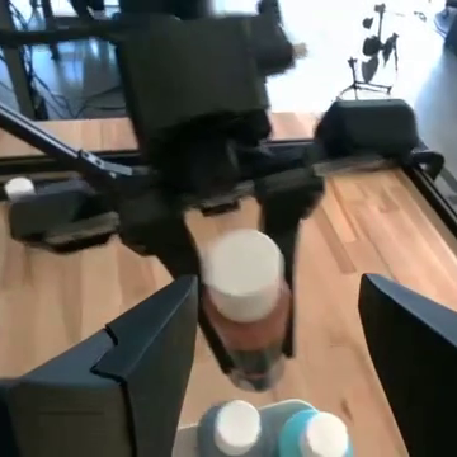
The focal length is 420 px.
- The bright blue bottle located at <315, 437> or the white cap located at <244, 262>: which is farther from the fingertips of the gripper?
- The bright blue bottle
- The orange-brown bottle located at <246, 300> stays put while the bright blue bottle located at <315, 437> is moved to it. Is that move closer to the camera or farther from the camera?
- Closer
- As pictured, are the gripper fingers to the left or the right of the orange-brown bottle located at <246, 300>?
- Right
- Which vertical direction in the image takes the gripper away from the orange-brown bottle located at <246, 300>, down or up?
- Up
